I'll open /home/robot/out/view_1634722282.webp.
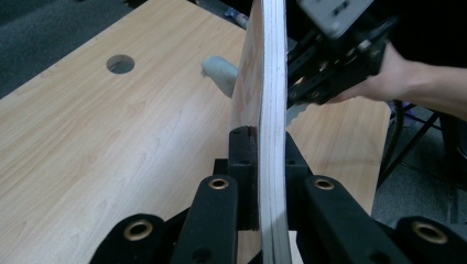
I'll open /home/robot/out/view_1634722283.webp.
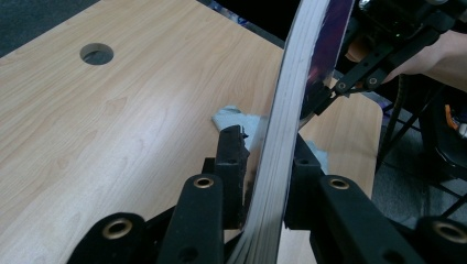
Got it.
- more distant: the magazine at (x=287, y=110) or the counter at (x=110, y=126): The counter
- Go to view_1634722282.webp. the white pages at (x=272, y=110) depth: 7.2 cm
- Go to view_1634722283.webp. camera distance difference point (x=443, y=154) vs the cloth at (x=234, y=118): 39.4 cm
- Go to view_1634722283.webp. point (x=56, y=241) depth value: 26.1 cm
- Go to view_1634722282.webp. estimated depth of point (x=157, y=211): 33.2 cm
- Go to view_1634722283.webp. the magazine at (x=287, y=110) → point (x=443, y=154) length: 99.1 cm
